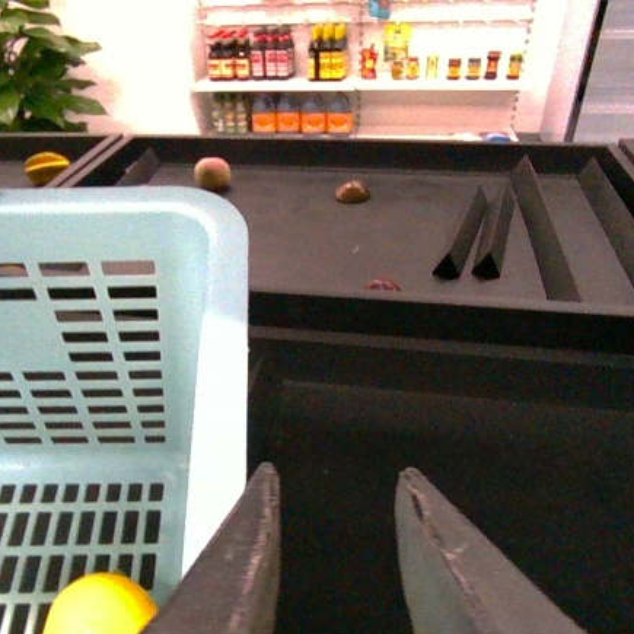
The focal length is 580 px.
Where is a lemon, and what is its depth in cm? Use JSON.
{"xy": [47, 163], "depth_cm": 141.8}
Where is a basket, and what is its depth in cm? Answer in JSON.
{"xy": [34, 363], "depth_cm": 32.0}
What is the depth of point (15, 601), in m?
0.331
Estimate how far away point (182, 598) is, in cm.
6.8
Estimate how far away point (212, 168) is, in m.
1.322
